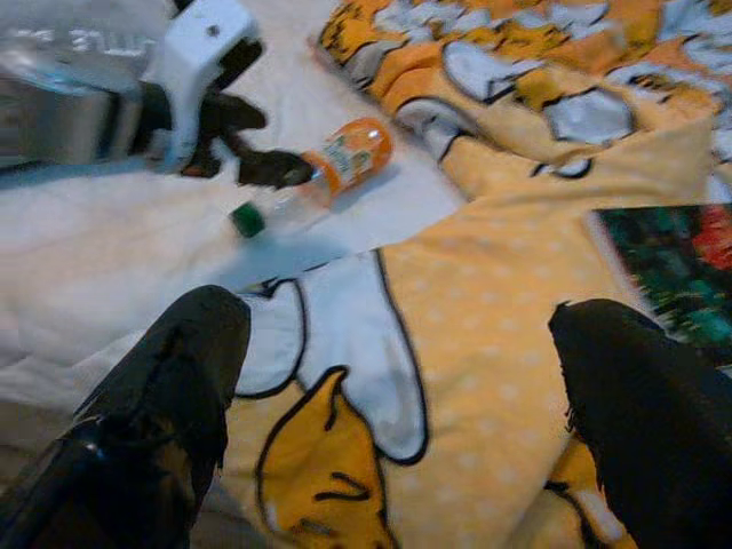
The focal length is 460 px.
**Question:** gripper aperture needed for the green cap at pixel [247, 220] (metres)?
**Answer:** 0.025 metres

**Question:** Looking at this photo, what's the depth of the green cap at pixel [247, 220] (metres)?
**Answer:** 0.407 metres

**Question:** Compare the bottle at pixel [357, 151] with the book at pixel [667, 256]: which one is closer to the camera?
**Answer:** the book

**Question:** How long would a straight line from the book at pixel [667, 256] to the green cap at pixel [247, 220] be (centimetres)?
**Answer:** 34.4 centimetres

